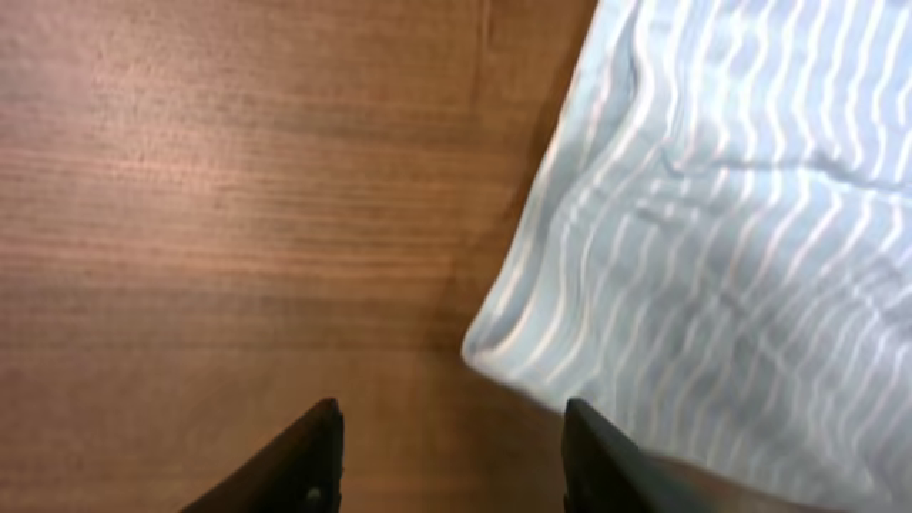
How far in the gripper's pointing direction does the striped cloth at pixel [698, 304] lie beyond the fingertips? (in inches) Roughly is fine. 3 inches or so.
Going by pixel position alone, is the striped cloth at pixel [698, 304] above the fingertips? Yes.
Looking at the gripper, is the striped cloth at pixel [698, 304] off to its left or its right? My answer: right.
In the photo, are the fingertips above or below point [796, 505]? The fingertips appear above point [796, 505] in the photo.
